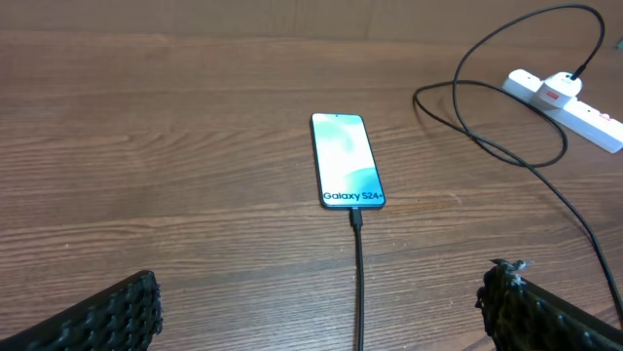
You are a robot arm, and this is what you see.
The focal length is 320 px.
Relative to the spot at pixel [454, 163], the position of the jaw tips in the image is lower.
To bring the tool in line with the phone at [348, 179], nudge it right.
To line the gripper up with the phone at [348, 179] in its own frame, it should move 4.4 cm to the right and 9.9 cm down.
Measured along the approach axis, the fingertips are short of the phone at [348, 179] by 26.8 cm.
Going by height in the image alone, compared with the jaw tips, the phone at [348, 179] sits higher.
